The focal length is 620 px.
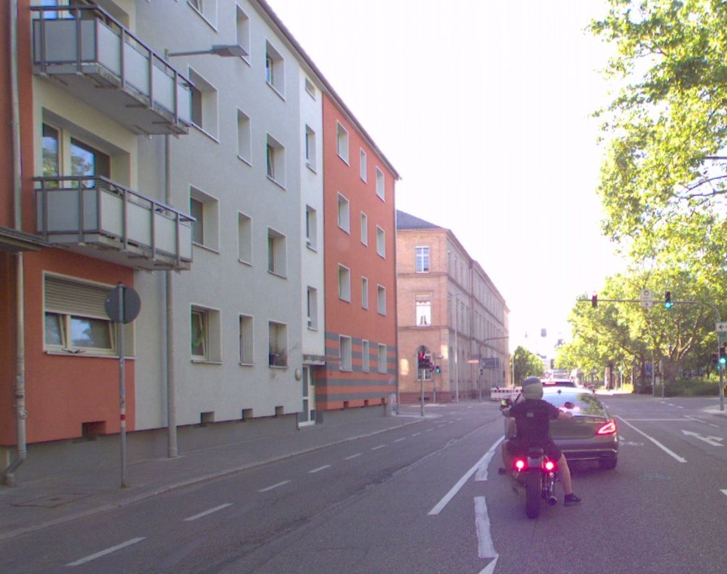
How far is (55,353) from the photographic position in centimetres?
1228

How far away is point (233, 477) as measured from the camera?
11904 millimetres

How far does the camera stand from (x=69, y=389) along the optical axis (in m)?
12.6

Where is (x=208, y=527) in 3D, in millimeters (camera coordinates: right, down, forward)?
(-1672, 2724, 7539)

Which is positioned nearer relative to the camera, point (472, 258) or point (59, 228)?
point (59, 228)

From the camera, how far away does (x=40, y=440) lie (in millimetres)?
11888

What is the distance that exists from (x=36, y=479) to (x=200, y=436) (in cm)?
476

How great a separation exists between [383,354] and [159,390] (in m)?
16.9

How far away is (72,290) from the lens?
1333cm

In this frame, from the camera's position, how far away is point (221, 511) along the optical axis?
8515 mm

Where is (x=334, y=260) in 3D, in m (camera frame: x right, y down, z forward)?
(-0.79, -0.95, 25.08)

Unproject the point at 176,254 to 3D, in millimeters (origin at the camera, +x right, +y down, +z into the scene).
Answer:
(-3315, -509, 13715)

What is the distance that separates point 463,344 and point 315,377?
33.7m

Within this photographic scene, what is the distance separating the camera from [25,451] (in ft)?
37.8

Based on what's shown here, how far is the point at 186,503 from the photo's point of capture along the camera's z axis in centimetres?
946

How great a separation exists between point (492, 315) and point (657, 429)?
58.7m

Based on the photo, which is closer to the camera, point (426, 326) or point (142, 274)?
point (142, 274)

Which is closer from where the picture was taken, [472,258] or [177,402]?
[177,402]

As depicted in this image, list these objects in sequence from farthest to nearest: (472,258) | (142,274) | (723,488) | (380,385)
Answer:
1. (472,258)
2. (380,385)
3. (142,274)
4. (723,488)

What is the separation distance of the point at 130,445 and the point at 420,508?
8.26 metres

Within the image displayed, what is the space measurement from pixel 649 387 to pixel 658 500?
64214 mm

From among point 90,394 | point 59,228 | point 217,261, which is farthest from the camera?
point 217,261

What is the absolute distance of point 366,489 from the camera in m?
9.45
